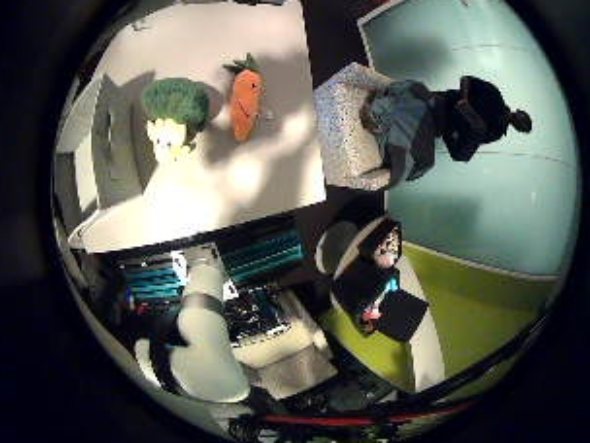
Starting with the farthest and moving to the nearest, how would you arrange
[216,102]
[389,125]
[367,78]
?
[389,125] → [367,78] → [216,102]

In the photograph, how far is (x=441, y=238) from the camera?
4.226 ft

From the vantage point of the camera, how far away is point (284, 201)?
372mm

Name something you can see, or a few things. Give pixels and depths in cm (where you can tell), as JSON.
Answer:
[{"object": "smaller carrot toy", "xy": [243, 102], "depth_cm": 21.3}, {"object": "broccoli toy", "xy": [173, 115]}]

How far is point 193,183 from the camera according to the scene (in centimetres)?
27.2

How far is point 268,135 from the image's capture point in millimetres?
304

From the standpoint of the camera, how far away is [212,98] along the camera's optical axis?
224mm

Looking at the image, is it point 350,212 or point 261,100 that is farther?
point 350,212

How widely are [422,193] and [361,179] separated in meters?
1.32

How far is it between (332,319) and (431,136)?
2.30 meters

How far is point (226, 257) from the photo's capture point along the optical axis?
391 millimetres

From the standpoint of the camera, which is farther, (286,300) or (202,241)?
(286,300)

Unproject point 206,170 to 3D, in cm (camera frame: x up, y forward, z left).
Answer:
(10.0, 27.6, 19.4)

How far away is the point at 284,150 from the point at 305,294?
1.62 m

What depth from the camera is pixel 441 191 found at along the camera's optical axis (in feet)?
3.78

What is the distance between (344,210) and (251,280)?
1.29m

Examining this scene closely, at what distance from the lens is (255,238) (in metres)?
0.41

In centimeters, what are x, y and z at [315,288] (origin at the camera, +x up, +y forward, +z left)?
(-78.1, 163.4, -21.5)
